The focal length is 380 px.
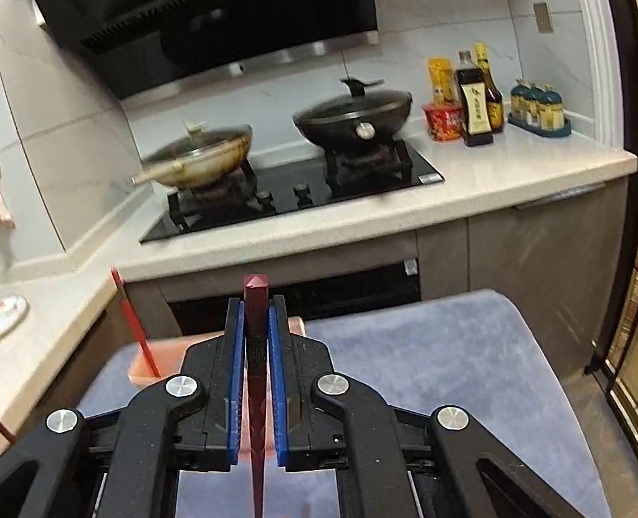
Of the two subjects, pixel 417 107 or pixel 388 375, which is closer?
pixel 388 375

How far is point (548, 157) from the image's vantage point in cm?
83.0

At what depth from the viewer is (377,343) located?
0.543 meters

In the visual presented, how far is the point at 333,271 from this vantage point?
84.1 cm

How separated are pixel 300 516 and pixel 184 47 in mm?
1180

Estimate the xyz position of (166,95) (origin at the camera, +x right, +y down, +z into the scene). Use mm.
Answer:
(-499, -540, 1125)

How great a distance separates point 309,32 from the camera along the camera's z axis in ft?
3.335

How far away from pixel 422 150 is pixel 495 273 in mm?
431

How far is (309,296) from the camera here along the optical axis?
874mm

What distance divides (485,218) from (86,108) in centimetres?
113.4

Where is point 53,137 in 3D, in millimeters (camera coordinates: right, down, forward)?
(-682, -305, 790)

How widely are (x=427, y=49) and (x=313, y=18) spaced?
413 millimetres

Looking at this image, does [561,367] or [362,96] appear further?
[561,367]

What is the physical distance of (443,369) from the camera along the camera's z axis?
1.536ft

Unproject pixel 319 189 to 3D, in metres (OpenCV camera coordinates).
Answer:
(0.004, -0.173, 0.961)

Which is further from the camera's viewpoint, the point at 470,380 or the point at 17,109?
the point at 17,109

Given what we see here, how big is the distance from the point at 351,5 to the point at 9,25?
0.956 metres

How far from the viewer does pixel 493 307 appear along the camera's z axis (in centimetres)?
54.0

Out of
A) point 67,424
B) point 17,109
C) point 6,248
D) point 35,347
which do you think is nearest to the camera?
point 67,424

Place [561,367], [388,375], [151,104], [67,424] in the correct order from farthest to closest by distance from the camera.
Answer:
[151,104] → [561,367] → [388,375] → [67,424]

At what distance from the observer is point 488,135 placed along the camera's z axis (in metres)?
0.988

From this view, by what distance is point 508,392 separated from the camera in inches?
15.92

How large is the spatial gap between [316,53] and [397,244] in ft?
2.252
